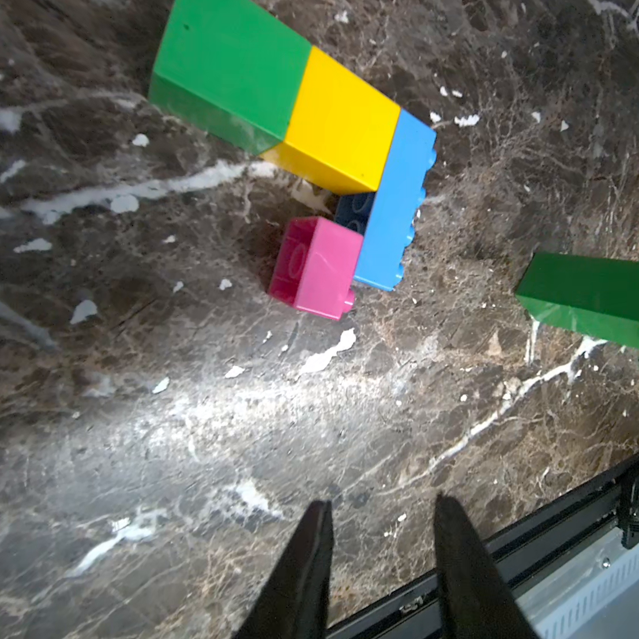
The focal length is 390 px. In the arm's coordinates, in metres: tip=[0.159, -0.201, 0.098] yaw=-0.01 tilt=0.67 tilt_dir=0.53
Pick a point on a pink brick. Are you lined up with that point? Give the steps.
Pink brick: pixel (320, 251)
Spot straight below the gripper: (265, 396)
Error right in the picture ≈ 0.011 m
Error up in the picture ≈ 0.058 m
Picture right, in the arm's axes = (cos(yaw), sin(yaw)) = (cos(-0.01), sin(-0.01)) = (1.000, -0.010)
Picture up, in the arm's axes = (-sin(yaw), cos(yaw)) = (0.010, 1.000)
Move = error right · picture right + error up · picture up = 0.011 · (1.000, -0.010) + 0.058 · (0.010, 1.000) = (0.012, 0.058) m
New position = tip + move = (0.159, -0.201) + (0.012, 0.058) = (0.171, -0.143) m
Distance to move = √(0.012² + 0.058²) = 0.059 m
Lined up (within 0.02 m)? 0.059 ≥ 0.02, so no
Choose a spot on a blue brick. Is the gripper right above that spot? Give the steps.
Blue brick: pixel (389, 226)
Spot straight below the gripper: (265, 396)
Error right in the picture ≈ 0.041 m
Error up in the picture ≈ 0.066 m
Picture right, in the arm's axes = (cos(yaw), sin(yaw)) = (cos(-0.01), sin(-0.01)) = (1.000, -0.010)
Picture up, in the arm's axes = (-sin(yaw), cos(yaw)) = (0.010, 1.000)
Move = error right · picture right + error up · picture up = 0.041 · (1.000, -0.010) + 0.066 · (0.010, 1.000) = (0.042, 0.066) m
New position = tip + move = (0.159, -0.201) + (0.042, 0.066) = (0.201, -0.135) m
Distance to move = √(0.042² + 0.066²) = 0.078 m
Lined up (within 0.02 m)? 0.078 ≥ 0.02, so no
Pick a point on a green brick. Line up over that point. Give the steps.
Green brick: pixel (232, 58)
Spot straight below the gripper: (265, 396)
Error right in the picture ≈ -0.015 m
Error up in the picture ≈ 0.113 m
Picture right, in the arm's axes = (cos(yaw), sin(yaw)) = (cos(-0.01), sin(-0.01)) = (1.000, -0.010)
Picture up, in the arm's axes = (-sin(yaw), cos(yaw)) = (0.010, 1.000)
Move = error right · picture right + error up · picture up = -0.015 · (1.000, -0.010) + 0.113 · (0.010, 1.000) = (-0.014, 0.113) m
New position = tip + move = (0.159, -0.201) + (-0.014, 0.113) = (0.145, -0.088) m
Distance to move = √((-0.014)² + 0.113²) = 0.114 m
Lined up before the move (within 0.02 m)? 0.114 ≥ 0.02, so no
